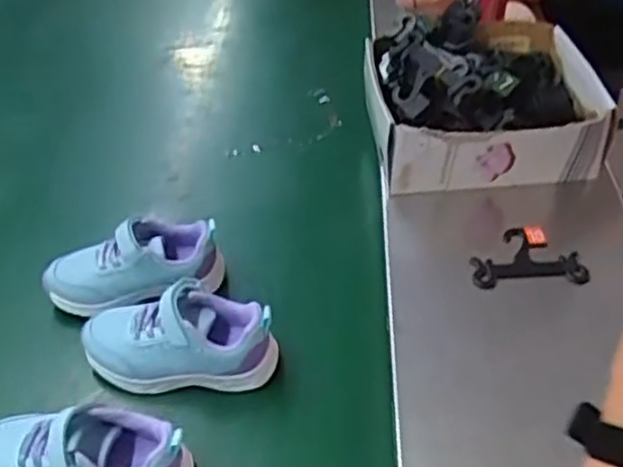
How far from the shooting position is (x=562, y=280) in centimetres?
65.4

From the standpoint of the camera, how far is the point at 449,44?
78.6 cm

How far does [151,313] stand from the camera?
1.958 feet

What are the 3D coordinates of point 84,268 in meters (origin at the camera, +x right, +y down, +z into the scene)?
(-0.208, 0.032, 0.651)

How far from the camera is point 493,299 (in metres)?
0.645

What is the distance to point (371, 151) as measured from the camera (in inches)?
36.92

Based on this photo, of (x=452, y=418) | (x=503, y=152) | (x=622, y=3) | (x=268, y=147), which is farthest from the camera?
(x=622, y=3)

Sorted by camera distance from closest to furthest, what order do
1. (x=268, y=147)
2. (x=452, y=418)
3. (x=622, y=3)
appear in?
1. (x=452, y=418)
2. (x=268, y=147)
3. (x=622, y=3)

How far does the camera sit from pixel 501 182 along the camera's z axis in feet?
2.448

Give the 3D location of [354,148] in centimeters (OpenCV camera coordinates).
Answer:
(5.6, -11.0, 92.9)

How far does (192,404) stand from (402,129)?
31.9cm

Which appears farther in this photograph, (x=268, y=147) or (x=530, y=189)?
(x=268, y=147)

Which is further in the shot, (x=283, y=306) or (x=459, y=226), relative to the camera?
(x=459, y=226)

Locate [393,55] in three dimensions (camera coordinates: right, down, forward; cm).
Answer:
(8.6, -18.7, 75.5)

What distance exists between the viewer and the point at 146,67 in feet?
3.392

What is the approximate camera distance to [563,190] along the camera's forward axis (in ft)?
2.526

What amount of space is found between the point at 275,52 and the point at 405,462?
814 millimetres

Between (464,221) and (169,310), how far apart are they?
13.34 inches

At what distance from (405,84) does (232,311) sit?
30.8 cm

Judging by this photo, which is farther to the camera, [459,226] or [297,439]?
[459,226]

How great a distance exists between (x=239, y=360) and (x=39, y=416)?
0.516ft

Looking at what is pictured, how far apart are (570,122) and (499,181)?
0.310 feet

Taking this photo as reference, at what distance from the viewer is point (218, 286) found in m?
0.671
